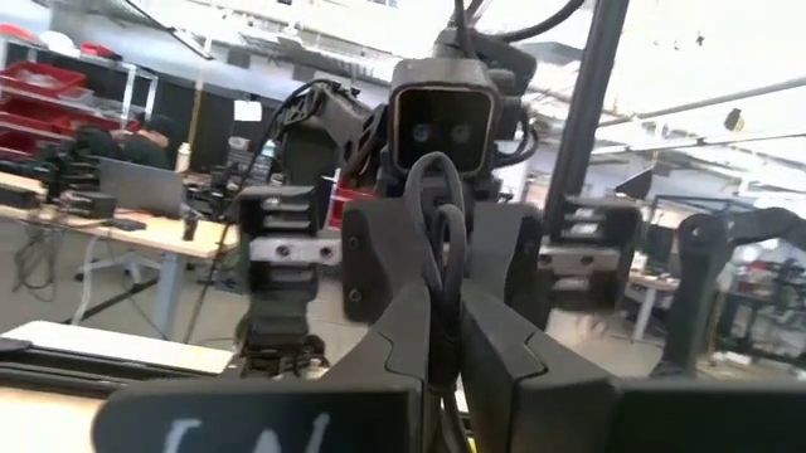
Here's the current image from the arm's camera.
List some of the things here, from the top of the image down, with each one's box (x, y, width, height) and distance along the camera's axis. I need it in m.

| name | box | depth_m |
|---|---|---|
| metal storage shelf | [0, 36, 159, 92] | 4.092 |
| red plastic bin | [0, 62, 87, 35] | 3.938 |
| red plastic bin | [0, 98, 65, 35] | 3.837 |
| white bottle | [175, 142, 16, 30] | 4.138 |
| silver laptop | [98, 159, 87, 60] | 2.023 |
| wooden desk | [0, 174, 237, 164] | 1.717 |
| black cup | [183, 219, 16, 23] | 1.765 |
| wooden desk | [0, 321, 230, 132] | 0.462 |

